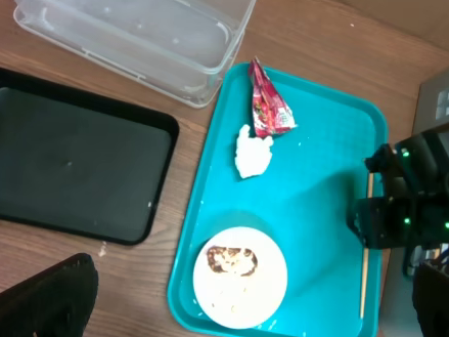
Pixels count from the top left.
> Along the tool's up/down axis, how far is the small bowl located at x=238, y=298 from the gripper's pointing line?
289 mm down.
> how far forward must the claw go to be level with the small bowl located at x=238, y=298
Looks like 237 mm.
> Can you confirm the small bowl located at x=238, y=298 lies to the right of the end effector?
no
> how far do I still have to push forward to be even with the black tray located at x=49, y=154
About 329 mm, forward only.
> The black tray located at x=49, y=154 sits on which side of the fingers, left or right?
Left, as far as I can tell.
